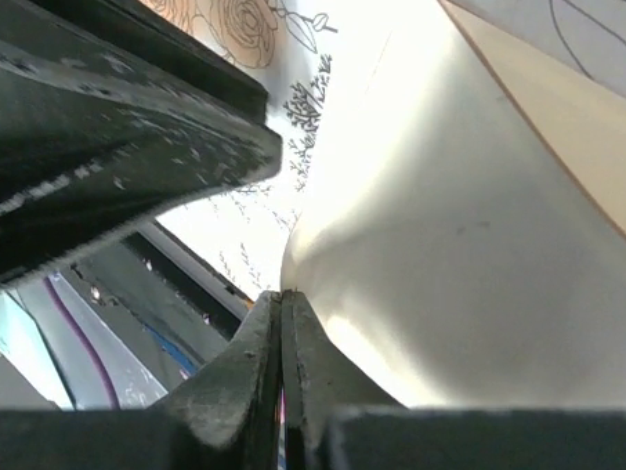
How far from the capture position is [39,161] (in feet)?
0.398

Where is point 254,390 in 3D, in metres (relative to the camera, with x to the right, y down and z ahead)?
(-0.008, 0.021, 0.083)

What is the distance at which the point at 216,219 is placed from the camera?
0.226 meters

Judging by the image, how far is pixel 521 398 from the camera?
10.1cm

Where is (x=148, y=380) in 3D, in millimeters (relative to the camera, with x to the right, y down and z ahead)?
(-116, 103, 417)

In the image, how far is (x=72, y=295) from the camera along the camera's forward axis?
18.52 inches

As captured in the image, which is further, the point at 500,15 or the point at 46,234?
the point at 46,234

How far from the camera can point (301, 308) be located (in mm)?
125

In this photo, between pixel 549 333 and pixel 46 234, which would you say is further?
pixel 46 234

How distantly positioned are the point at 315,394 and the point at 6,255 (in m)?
0.087

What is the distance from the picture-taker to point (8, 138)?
0.117 metres

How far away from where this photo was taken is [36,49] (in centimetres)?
9.7

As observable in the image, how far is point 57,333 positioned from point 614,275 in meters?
0.665

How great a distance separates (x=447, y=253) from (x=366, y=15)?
57mm

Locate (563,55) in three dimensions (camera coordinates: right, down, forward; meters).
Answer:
(0.042, -0.030, 0.102)

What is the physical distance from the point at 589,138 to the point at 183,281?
242 millimetres

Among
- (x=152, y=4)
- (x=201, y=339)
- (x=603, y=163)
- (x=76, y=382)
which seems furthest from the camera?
(x=76, y=382)

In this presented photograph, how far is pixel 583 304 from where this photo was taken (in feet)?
0.270

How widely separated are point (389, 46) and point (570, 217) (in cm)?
5.9

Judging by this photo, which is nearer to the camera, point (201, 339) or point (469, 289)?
point (469, 289)

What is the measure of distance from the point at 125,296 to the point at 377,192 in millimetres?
286

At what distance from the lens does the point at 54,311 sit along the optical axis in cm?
59.3

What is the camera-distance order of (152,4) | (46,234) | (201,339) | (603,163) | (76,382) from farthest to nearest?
(76,382) > (201,339) > (152,4) > (46,234) > (603,163)
